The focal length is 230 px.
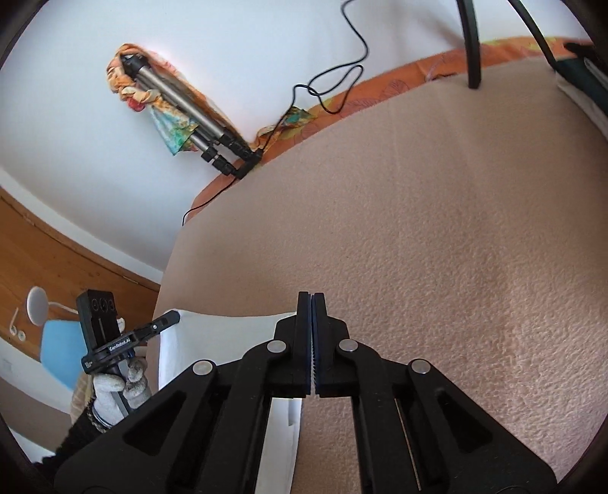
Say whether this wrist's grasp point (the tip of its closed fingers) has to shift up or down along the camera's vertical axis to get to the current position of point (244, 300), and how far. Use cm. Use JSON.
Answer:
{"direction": "down", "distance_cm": 2.4}

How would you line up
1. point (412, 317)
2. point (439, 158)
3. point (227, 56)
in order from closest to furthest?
point (412, 317), point (439, 158), point (227, 56)

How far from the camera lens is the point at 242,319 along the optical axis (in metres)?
0.215

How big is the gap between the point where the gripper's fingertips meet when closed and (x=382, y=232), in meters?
0.075

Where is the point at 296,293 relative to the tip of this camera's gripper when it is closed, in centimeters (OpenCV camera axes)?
(-0.9, 0.6, 5.9)

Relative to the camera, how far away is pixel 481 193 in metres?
0.119

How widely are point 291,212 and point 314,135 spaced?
120 mm

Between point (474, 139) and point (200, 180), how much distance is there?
589mm

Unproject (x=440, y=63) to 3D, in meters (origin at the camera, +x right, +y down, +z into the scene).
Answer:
(0.172, -0.226, 0.197)

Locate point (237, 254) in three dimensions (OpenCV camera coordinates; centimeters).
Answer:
(-8.5, 1.6, 28.0)

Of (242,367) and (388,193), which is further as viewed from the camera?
(388,193)

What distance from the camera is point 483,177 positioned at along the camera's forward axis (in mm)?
122

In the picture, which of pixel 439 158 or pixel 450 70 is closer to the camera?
pixel 439 158

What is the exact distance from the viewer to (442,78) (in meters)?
0.184

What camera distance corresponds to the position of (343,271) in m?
0.168

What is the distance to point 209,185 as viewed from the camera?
55.8 cm

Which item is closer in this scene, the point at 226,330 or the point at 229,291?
the point at 226,330

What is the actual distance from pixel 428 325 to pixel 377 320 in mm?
32

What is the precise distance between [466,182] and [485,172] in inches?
0.70

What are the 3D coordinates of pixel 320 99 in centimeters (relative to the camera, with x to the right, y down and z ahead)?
(2.3, -22.2, 32.0)

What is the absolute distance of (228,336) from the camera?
0.214 meters

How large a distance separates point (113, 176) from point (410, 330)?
33.63 inches

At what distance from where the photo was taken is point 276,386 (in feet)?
0.208

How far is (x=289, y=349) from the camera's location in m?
0.075

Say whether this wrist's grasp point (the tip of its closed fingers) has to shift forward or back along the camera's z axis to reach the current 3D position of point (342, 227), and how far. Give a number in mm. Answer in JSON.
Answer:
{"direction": "forward", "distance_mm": 58}

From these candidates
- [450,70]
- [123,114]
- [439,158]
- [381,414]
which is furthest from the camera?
[123,114]

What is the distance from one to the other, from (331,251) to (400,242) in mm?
57
